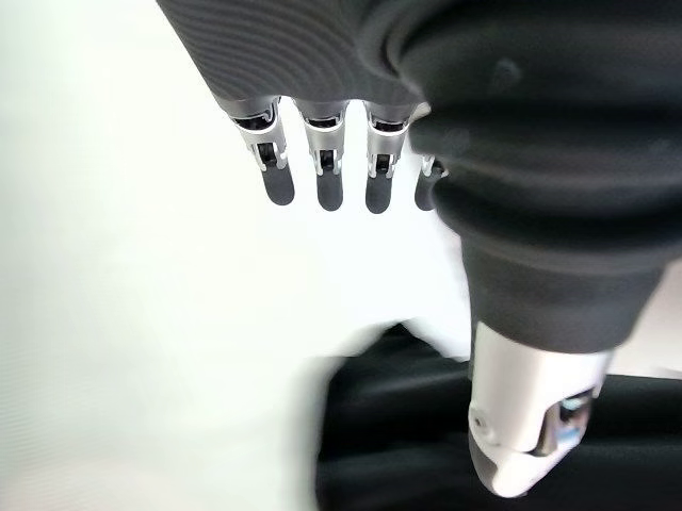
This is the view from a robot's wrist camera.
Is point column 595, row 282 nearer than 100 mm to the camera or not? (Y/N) Y
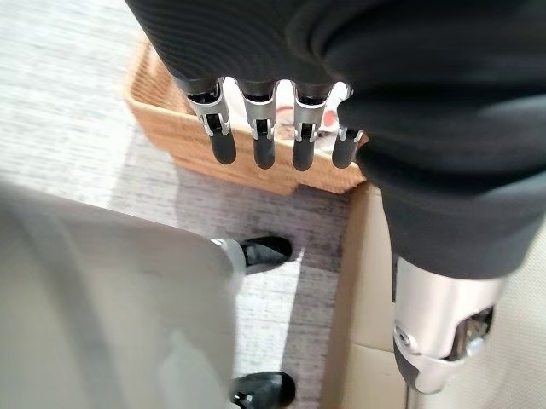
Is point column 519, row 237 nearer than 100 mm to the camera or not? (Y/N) Y
